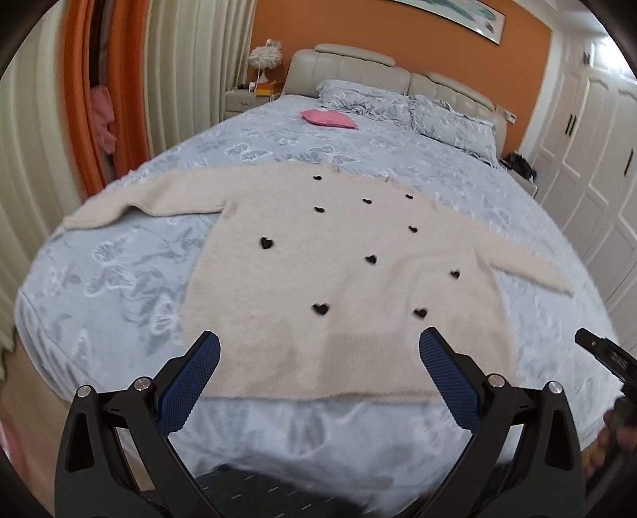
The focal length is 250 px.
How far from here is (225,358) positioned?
0.732 ft

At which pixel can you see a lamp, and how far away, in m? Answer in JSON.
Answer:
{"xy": [265, 60], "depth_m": 1.540}

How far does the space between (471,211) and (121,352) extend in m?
0.839

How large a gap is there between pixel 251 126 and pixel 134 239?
2.237 feet

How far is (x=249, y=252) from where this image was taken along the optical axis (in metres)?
0.336

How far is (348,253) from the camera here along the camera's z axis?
372mm

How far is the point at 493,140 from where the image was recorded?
4.199 ft

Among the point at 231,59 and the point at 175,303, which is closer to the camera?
the point at 175,303

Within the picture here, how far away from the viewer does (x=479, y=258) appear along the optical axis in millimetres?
425

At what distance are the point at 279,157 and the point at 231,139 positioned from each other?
0.705 ft

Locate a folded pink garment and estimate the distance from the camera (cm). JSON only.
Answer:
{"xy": [329, 118], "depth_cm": 96.7}

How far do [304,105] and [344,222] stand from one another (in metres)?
1.213

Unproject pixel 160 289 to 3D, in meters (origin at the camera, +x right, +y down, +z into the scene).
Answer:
(-0.209, 0.041, 0.276)

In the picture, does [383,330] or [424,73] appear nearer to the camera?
[383,330]

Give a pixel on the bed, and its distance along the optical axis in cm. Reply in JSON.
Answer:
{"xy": [120, 259], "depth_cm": 29.4}

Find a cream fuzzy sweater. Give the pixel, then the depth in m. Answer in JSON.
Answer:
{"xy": [339, 271], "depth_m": 0.341}

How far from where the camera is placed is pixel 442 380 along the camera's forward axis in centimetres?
8.3

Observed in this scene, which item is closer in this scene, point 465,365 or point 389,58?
point 465,365

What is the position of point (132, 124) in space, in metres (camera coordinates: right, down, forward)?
(-1.003, -0.725, 0.891)

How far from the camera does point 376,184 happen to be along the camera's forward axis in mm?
580

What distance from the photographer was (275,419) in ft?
0.644
